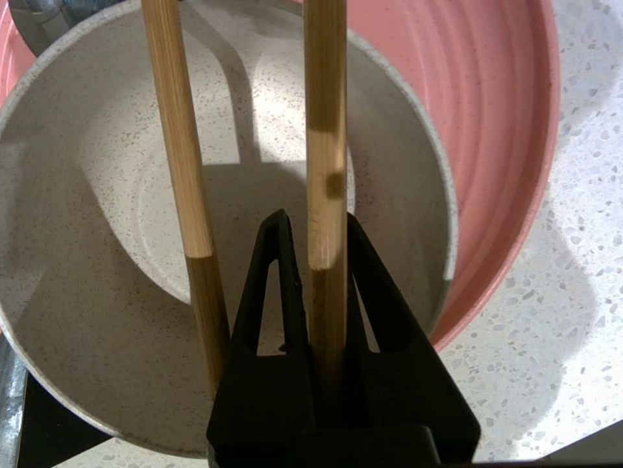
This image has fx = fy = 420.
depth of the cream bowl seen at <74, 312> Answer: Somewhere near 11.9 centimeters.
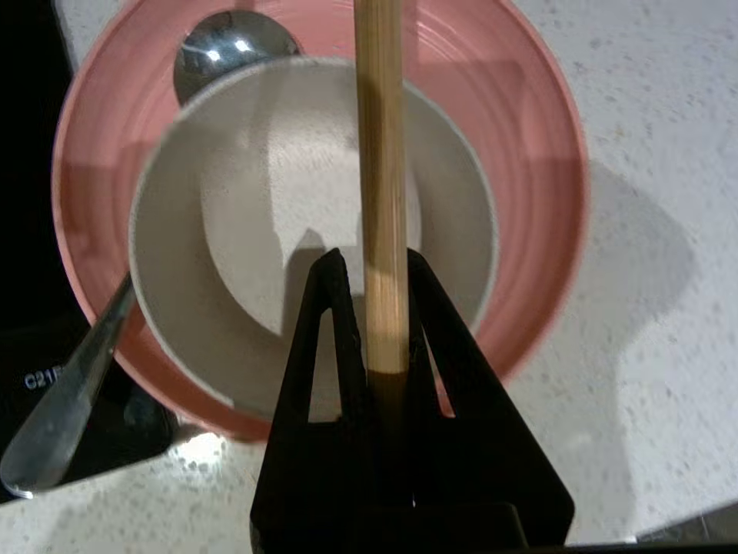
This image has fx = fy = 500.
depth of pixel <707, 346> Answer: Somewhere near 22.3 centimeters.
